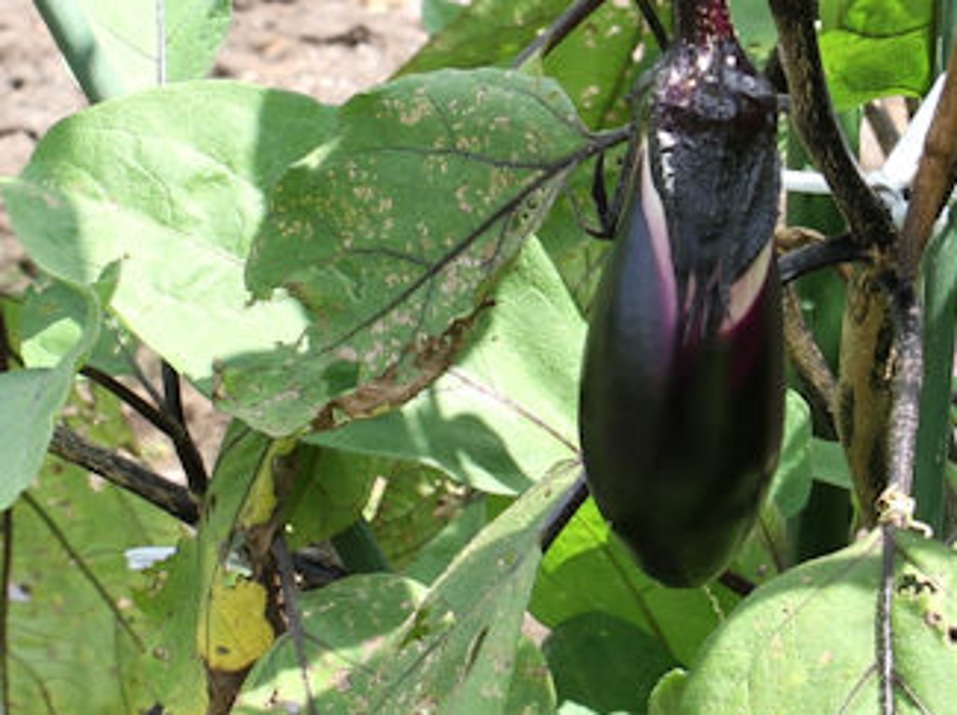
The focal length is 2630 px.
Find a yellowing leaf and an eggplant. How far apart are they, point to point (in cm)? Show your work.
Yellowing leaf: pixel (234, 625), depth: about 84.9 cm
Eggplant: pixel (687, 325), depth: about 60.4 cm
Difference across the image: about 18.4 cm
Depth difference = 84.9 - 60.4 = 24.5 cm
Total distance = sqrt(difference across the image^2 + depth difference^2) = sqrt(18.4^2 + 24.5^2) = 30.6 cm
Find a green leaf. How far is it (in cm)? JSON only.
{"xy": [398, 239], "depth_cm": 74.6}
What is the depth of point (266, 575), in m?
0.859
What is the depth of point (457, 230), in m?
0.745
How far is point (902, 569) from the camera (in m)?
0.704
